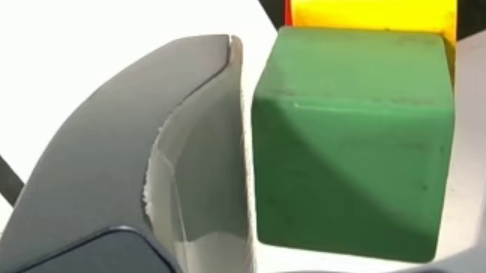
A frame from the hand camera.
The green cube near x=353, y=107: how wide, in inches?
1.5 inches
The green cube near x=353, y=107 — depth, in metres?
0.112 metres
